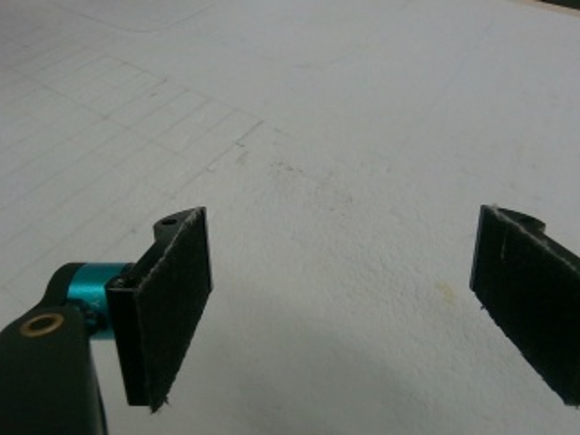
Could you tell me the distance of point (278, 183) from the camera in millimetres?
192

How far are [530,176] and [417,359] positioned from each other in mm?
120

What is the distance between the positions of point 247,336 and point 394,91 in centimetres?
17.8

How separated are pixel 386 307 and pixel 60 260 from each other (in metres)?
0.13

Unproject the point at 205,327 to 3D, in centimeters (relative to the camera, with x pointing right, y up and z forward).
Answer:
(-3.1, -4.0, 14.5)

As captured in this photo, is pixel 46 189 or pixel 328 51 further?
pixel 328 51

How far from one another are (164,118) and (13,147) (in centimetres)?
7.9

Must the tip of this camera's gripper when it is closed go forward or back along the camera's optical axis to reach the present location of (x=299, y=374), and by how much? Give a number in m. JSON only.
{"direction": "forward", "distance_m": 0.021}

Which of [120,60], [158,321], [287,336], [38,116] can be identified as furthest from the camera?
[120,60]

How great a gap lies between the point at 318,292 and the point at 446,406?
58mm

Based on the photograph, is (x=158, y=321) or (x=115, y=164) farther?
(x=115, y=164)

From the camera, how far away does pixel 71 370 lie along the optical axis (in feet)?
0.18

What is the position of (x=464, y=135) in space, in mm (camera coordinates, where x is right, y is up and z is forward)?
(97, 46, 216)

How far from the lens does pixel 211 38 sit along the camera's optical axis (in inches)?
11.48

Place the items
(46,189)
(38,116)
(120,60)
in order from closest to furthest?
1. (46,189)
2. (38,116)
3. (120,60)

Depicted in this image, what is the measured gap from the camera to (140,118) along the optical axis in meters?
0.23

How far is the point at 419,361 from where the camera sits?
0.14m

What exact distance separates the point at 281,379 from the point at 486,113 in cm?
19.3

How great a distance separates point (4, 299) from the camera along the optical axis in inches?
6.05

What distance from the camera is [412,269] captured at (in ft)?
0.53

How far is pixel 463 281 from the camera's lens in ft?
0.51

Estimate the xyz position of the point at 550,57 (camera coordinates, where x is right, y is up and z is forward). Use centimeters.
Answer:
(18.5, 11.4, 27.3)

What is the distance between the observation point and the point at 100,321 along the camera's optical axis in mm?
73

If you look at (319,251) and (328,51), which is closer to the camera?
(319,251)

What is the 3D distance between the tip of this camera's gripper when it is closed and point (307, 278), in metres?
0.05

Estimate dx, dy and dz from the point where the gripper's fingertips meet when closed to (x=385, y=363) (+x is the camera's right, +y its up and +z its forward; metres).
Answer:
(0.021, -0.044, 0.023)

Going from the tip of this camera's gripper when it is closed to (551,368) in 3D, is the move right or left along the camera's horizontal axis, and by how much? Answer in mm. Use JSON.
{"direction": "right", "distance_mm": 38}
